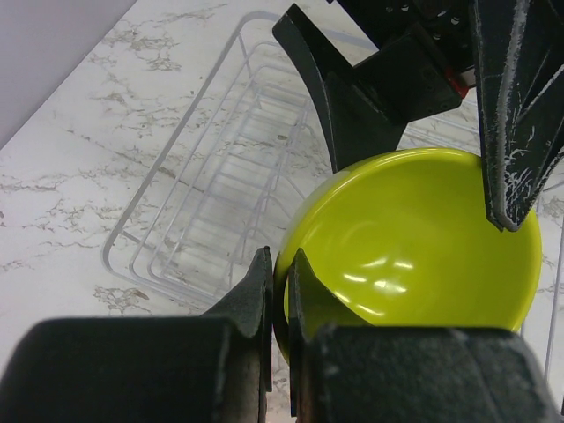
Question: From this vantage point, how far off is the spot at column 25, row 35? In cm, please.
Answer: 41.3cm

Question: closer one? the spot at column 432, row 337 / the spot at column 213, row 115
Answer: The spot at column 432, row 337

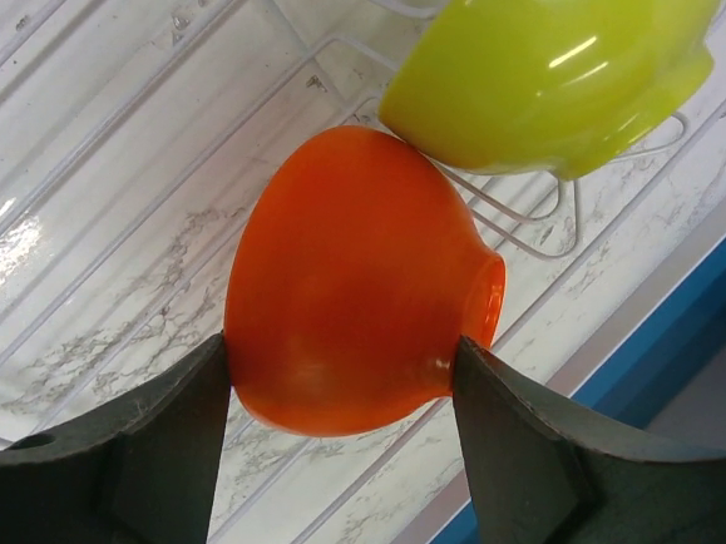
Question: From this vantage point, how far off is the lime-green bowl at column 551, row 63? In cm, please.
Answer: 12.0cm

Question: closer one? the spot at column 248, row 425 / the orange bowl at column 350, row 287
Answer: The orange bowl at column 350, row 287

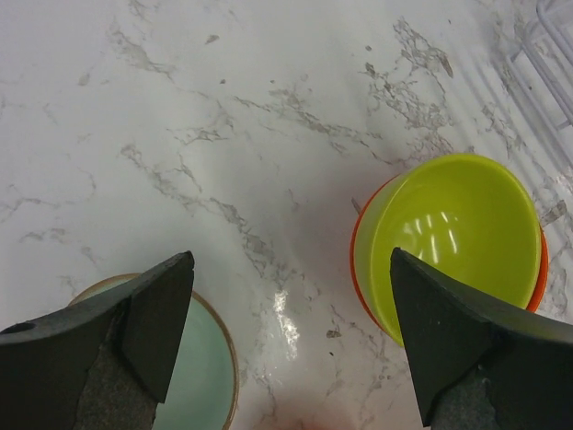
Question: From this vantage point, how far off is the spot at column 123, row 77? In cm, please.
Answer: 29.6cm

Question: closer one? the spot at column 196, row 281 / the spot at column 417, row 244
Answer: The spot at column 417, row 244

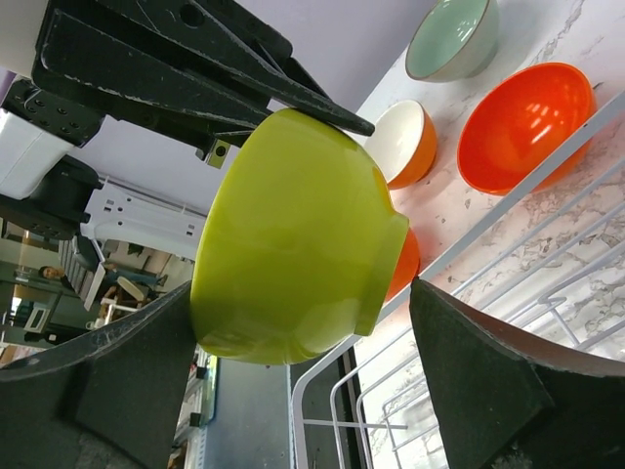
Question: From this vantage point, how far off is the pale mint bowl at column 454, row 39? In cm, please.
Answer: 47.1cm

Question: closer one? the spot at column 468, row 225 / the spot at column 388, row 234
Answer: The spot at column 388, row 234

